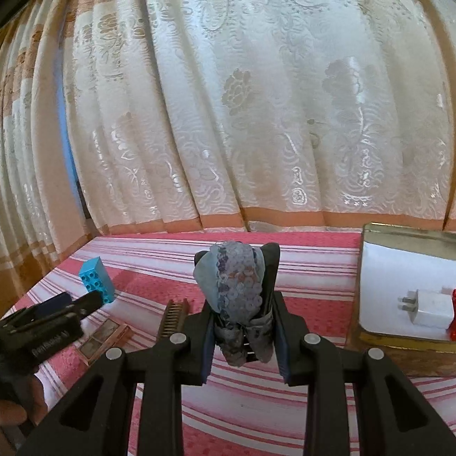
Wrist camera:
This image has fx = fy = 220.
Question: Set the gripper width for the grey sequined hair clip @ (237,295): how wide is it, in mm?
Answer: 27 millimetres

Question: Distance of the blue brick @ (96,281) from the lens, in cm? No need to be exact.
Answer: 25 centimetres

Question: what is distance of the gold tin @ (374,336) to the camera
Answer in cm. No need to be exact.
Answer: 12 centimetres

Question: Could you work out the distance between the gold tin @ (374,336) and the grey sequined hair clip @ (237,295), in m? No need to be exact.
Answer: 0.11 metres

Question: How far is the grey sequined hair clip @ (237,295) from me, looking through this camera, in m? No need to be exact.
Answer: 0.09 metres

